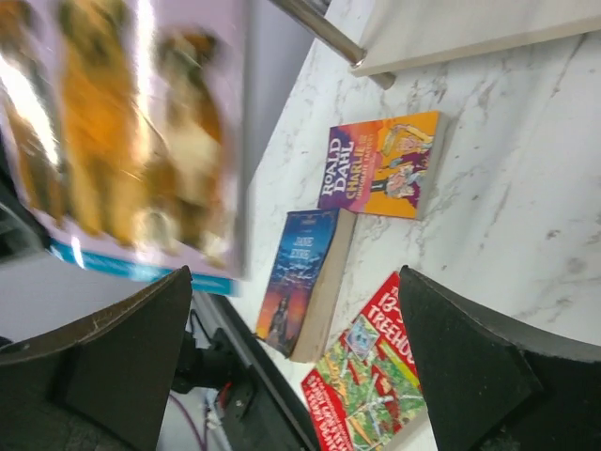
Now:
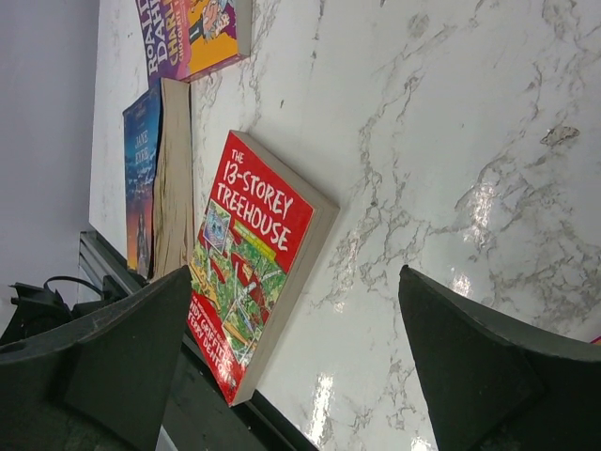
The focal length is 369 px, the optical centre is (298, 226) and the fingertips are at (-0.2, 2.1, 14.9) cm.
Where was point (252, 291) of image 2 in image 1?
[388, 402]
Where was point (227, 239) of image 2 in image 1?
[371, 352]
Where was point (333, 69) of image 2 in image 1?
[497, 263]
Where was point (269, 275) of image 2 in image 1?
[408, 397]
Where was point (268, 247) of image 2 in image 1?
[412, 374]
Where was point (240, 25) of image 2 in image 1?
[421, 200]
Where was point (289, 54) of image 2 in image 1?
[459, 236]
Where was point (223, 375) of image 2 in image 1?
out of view
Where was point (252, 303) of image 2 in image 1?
[384, 412]
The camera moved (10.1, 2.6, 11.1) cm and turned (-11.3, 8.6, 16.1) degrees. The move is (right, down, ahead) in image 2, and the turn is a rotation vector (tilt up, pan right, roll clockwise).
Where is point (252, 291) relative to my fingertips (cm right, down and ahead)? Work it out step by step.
In image 1: (388, 402)
Lens distortion: small
With the camera's turn undone = (388, 402) rotated by (11.3, -8.6, -16.1) degrees = (359, 295)
Parallax in x = 359 - 252 = 107 px
Pixels from centre = 359 - 298 = 61 px
Depth = (focal length * move right - pixels from centre * move ahead) / parallax = (369 * 10.1 - 61 * 11.1) / 107 = (3726.9 - 677.1) / 107 = 3049.8 / 107 = 28.5 cm
Right of the camera = (x - centre x) * depth / focal length = (252 - 298) * 28.5 / 369 = -3.6 cm
Down from the camera = (y - centre y) * depth / focal length = (291 - 226) * 28.5 / 369 = 5.0 cm
Offset = (right, down, depth) - fingertips = (-3.6, 5.0, 28.5) - (-0.2, 2.1, 14.9) = (-3.4, 2.9, 13.6) cm
Between the fingers? no
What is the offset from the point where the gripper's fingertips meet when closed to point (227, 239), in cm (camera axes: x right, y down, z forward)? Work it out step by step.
In image 1: (371, 352)
Lens distortion: small
With the camera's turn undone = (371, 352) rotated by (11.3, -8.6, -16.1) degrees = (334, 258)
Parallax in x = 334 - 227 = 107 px
Pixels from centre = 334 - 298 = 36 px
Depth = (focal length * move right - pixels from centre * move ahead) / parallax = (369 * 10.1 - 36 * 11.1) / 107 = (3726.9 - 399.6) / 107 = 3327.3 / 107 = 31.1 cm
Right of the camera = (x - centre x) * depth / focal length = (227 - 298) * 31.1 / 369 = -6.0 cm
Down from the camera = (y - centre y) * depth / focal length = (239 - 226) * 31.1 / 369 = 1.1 cm
Offset = (right, down, depth) - fingertips = (-6.0, 1.1, 31.1) - (-0.2, 2.1, 14.9) = (-5.8, -1.0, 16.2) cm
Between the fingers? no
